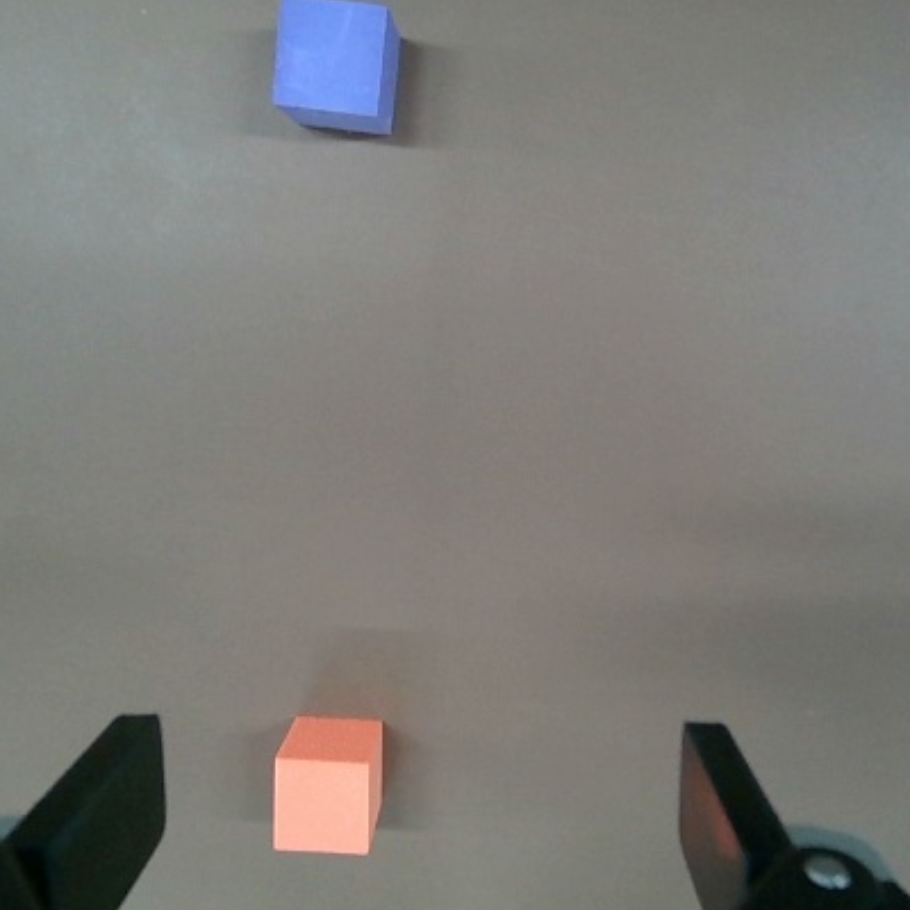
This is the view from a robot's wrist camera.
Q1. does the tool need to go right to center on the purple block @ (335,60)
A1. no

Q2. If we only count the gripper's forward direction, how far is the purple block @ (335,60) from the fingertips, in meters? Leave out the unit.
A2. 0.353

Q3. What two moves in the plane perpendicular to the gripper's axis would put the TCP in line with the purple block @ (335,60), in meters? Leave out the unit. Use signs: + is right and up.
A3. -0.071, 0.219

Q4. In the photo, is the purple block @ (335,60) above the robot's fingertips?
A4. yes

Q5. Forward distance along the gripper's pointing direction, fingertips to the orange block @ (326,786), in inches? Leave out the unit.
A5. 14.3

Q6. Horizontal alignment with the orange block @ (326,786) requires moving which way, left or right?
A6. left

